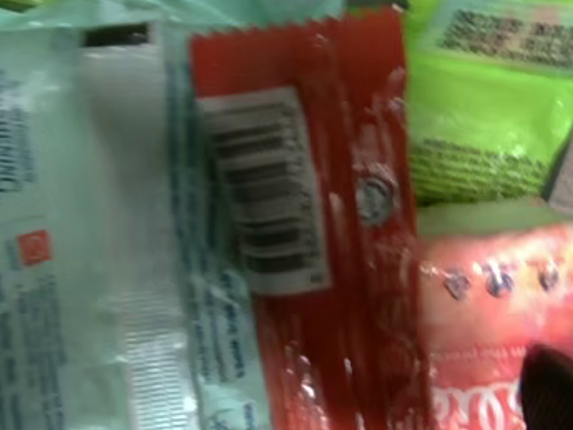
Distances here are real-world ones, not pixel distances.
point x=328, y=117 to point x=452, y=349 dist: 4.5 cm.
distance from point x=138, y=369 to point x=60, y=359: 1.3 cm.
Distance (point x=226, y=314, point x=309, y=312): 1.4 cm.
estimated depth of point x=138, y=369: 8.8 cm.
point x=226, y=314 distance to camera: 8.9 cm.
distance from camera to point x=47, y=155: 8.2 cm.
point x=309, y=312 observed depth: 8.6 cm.
point x=328, y=117 camera depth: 7.9 cm.
